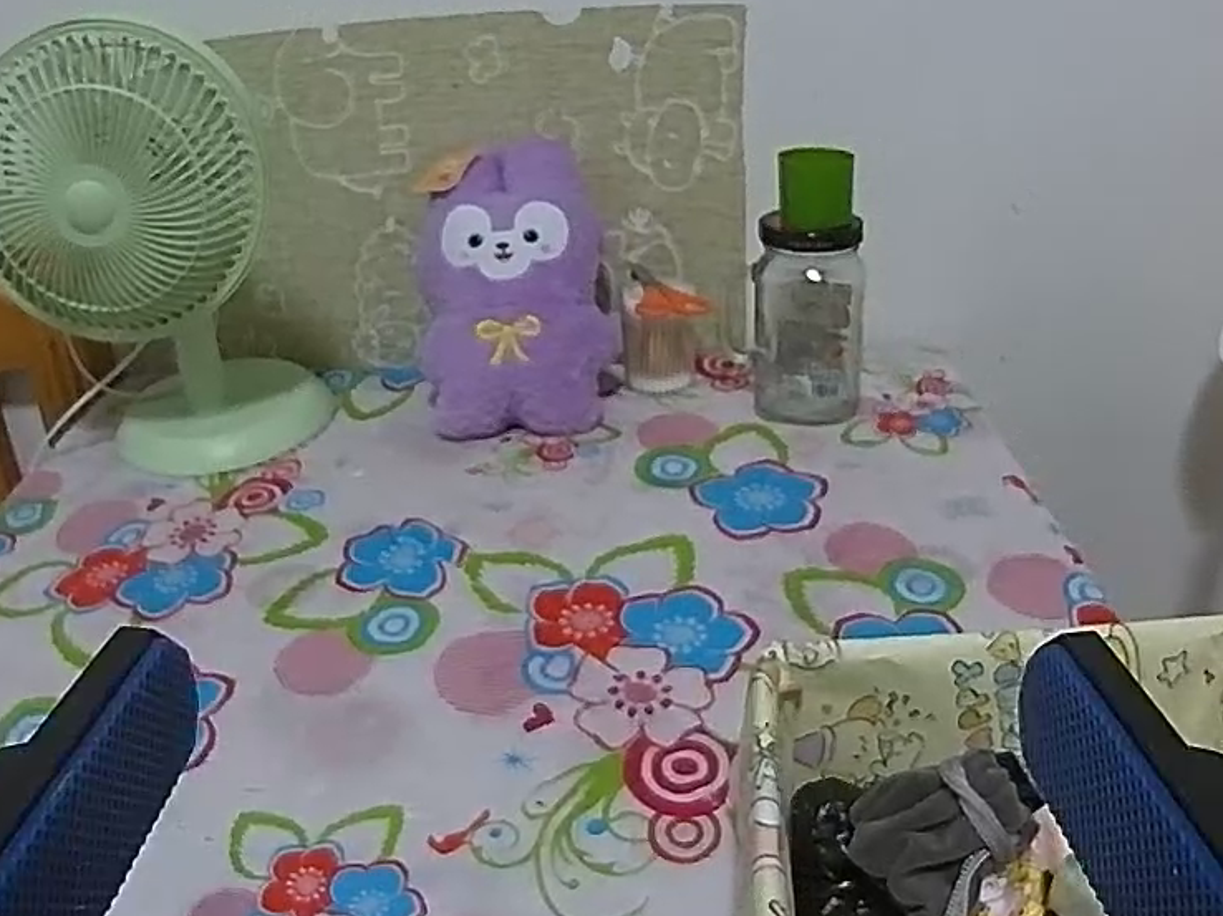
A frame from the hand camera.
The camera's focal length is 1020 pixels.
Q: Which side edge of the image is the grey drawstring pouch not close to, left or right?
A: Left
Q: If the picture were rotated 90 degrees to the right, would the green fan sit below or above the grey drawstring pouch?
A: Above
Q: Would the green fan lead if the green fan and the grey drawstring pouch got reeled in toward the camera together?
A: No
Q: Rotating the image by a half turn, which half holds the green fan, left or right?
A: Right
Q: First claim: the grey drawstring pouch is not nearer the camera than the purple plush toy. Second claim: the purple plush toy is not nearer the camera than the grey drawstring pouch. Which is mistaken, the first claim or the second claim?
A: The first claim
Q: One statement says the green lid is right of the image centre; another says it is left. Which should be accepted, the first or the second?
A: The first
